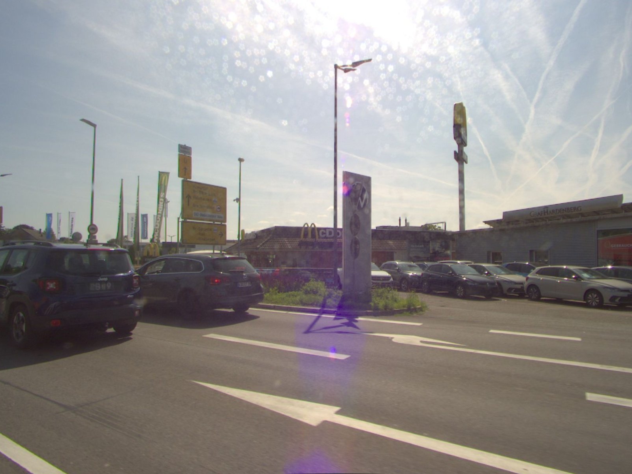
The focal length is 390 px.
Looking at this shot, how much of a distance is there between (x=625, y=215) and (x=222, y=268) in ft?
57.9

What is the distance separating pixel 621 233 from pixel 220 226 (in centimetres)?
1948

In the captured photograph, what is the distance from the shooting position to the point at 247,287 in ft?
28.5

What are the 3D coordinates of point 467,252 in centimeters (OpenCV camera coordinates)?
(1027, 99, 2574)

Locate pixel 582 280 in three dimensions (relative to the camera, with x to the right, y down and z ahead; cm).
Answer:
(998, 156, 1405)

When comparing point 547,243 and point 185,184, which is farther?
point 547,243

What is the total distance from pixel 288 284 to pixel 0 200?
35844mm

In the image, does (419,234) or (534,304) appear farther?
(419,234)

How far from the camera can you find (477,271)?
17.5 meters

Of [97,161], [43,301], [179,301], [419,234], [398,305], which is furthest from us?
[419,234]

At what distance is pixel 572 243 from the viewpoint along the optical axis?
1901cm

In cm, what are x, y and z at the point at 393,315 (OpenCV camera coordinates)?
(199, 192, 980)

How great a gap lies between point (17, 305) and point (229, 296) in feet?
11.5

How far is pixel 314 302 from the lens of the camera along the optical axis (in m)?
10.6

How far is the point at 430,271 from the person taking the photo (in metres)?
18.8

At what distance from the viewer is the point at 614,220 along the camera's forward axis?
17304 mm

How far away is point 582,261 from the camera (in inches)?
730

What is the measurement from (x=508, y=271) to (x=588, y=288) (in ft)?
15.7

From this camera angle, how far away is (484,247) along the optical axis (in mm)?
24429

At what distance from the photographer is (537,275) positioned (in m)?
15.9

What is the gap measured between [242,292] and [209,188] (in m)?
8.92

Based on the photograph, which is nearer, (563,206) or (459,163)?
(563,206)

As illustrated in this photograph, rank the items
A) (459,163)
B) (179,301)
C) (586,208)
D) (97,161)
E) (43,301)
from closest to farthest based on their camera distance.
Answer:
(43,301)
(179,301)
(586,208)
(97,161)
(459,163)
